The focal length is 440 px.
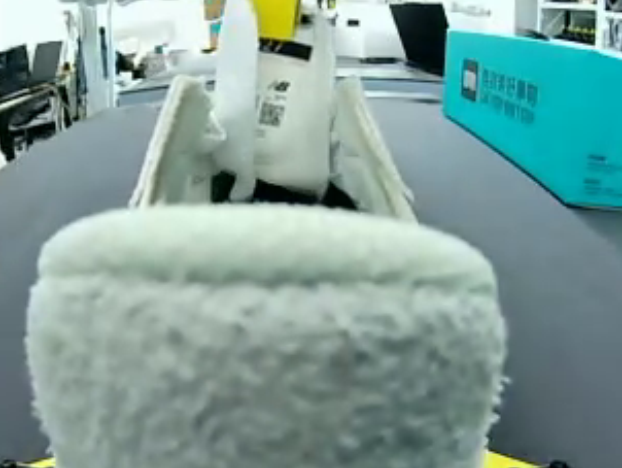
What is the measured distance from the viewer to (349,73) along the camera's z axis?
1236mm

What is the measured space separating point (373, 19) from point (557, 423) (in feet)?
13.224

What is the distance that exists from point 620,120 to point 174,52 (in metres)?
4.143

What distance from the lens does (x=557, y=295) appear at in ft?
0.725

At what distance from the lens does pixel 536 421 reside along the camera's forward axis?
144mm

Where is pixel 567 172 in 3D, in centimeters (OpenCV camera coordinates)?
(22.9, -6.1, 33.7)

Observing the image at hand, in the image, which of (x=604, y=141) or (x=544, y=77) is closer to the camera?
(x=604, y=141)

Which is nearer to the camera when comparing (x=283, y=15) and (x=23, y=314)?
(x=283, y=15)

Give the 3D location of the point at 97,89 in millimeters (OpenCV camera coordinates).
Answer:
(-1069, -769, 1945)

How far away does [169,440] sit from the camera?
42mm

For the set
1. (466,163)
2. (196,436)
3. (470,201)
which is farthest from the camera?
(466,163)

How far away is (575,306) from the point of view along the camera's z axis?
21.2cm

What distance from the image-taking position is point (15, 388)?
0.505 ft

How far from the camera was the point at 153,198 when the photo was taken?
0.365 ft

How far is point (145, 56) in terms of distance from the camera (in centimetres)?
371.5

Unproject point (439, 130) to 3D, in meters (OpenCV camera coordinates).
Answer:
(0.173, -0.141, 0.555)

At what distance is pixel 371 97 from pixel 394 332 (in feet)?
2.552

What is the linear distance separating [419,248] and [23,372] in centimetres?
19.7

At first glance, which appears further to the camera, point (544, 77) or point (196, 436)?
point (544, 77)

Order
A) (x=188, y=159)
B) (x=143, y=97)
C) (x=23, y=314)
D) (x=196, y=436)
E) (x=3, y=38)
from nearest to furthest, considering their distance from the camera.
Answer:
(x=196, y=436), (x=188, y=159), (x=23, y=314), (x=143, y=97), (x=3, y=38)

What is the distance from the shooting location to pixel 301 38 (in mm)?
135

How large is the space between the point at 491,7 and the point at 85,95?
381.2cm
